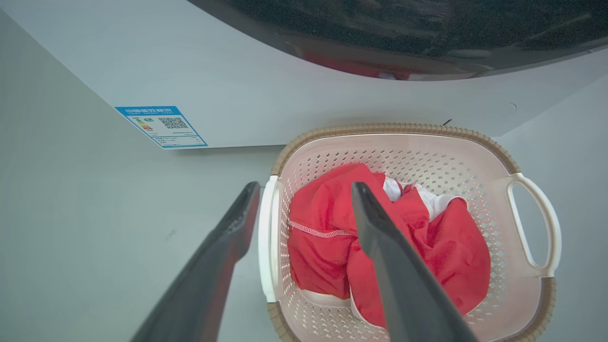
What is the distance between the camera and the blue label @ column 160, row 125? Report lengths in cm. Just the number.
30.1

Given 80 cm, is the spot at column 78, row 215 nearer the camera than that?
Yes.

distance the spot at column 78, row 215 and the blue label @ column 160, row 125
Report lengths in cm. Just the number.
20.9

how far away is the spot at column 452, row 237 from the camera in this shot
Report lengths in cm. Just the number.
29.8

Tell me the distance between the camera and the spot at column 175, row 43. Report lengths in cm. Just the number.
19.0

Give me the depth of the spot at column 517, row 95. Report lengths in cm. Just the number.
28.8

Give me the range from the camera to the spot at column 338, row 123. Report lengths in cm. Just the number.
32.0

